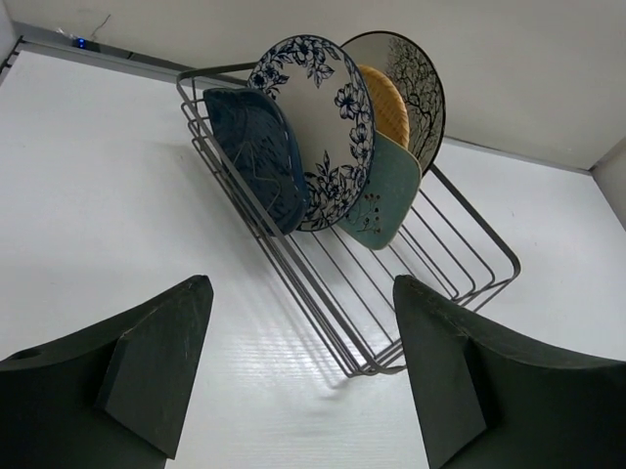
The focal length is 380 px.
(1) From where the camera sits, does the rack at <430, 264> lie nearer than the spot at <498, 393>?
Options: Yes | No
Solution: No
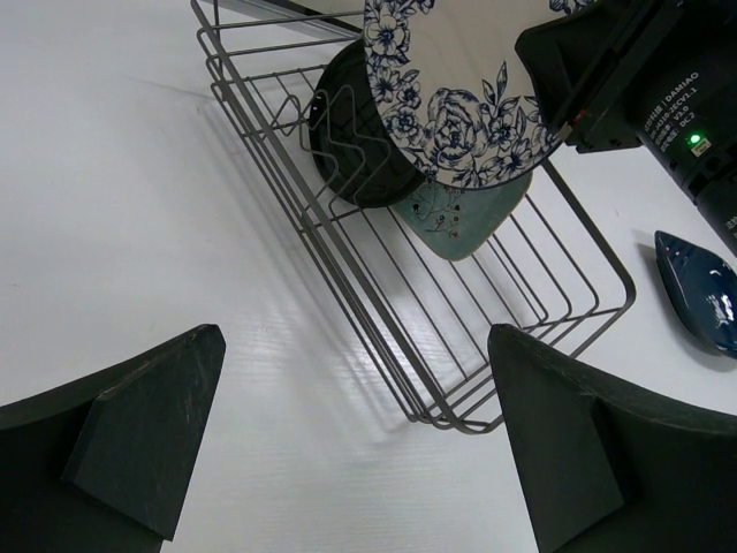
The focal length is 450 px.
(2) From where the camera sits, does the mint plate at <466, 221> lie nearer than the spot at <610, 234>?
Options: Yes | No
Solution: Yes
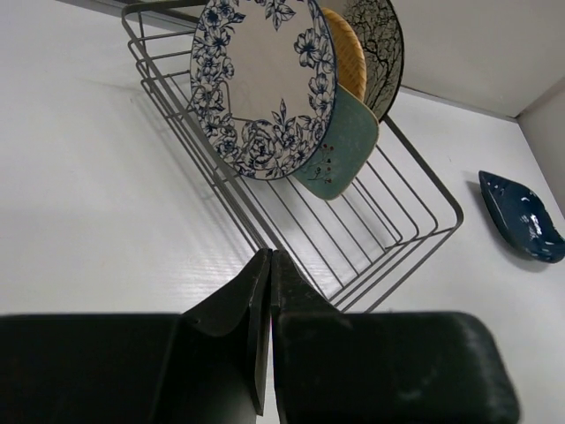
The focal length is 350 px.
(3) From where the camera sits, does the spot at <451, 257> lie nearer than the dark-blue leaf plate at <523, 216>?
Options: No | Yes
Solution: Yes
